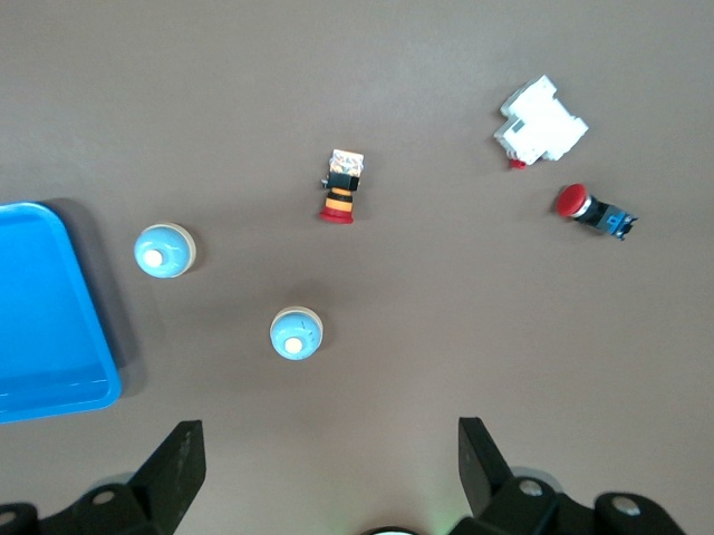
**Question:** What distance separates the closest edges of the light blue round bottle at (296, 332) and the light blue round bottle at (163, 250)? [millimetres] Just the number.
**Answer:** 112

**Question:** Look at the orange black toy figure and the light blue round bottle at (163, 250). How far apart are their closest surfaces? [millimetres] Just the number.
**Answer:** 148

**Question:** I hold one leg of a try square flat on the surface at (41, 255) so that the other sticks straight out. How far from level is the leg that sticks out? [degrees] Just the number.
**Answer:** 88

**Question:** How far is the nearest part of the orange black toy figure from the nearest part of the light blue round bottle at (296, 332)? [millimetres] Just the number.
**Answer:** 111

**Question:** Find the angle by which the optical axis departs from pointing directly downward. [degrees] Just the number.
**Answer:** 17

